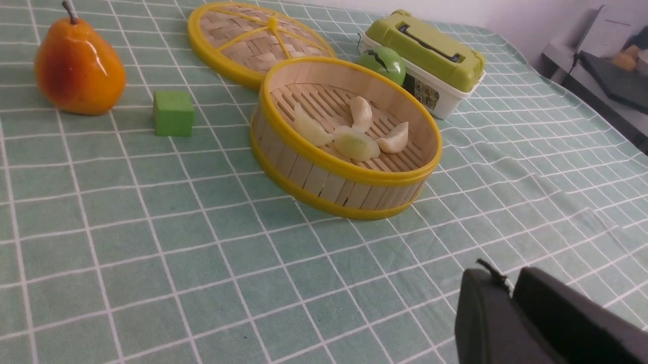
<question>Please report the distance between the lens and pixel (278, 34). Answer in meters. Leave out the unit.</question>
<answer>0.655</answer>
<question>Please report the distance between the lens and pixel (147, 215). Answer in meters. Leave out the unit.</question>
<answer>0.402</answer>
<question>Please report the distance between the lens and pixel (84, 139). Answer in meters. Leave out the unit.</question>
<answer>0.437</answer>
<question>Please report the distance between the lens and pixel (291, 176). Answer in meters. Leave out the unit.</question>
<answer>0.473</answer>
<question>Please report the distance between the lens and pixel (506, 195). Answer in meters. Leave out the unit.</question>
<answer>0.657</answer>
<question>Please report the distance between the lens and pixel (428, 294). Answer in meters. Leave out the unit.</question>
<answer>0.458</answer>
